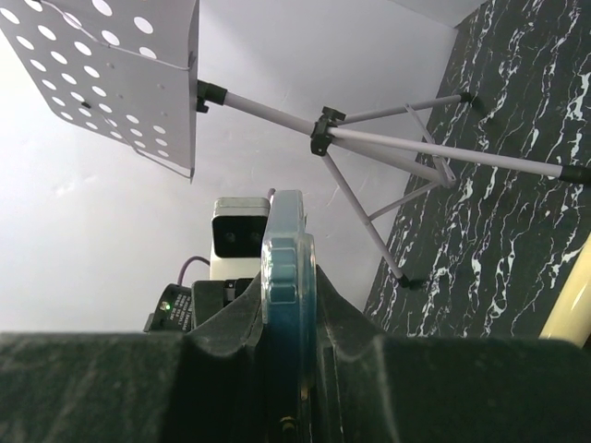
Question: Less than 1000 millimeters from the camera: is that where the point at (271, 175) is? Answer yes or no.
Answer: Yes

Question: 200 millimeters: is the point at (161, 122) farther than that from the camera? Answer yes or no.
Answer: Yes

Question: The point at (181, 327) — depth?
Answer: 310 millimeters

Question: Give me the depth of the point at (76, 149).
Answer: 771 millimeters

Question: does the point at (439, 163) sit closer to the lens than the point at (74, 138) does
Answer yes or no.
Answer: Yes

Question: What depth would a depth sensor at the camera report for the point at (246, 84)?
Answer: 806 millimeters

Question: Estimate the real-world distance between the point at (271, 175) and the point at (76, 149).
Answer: 424 millimeters

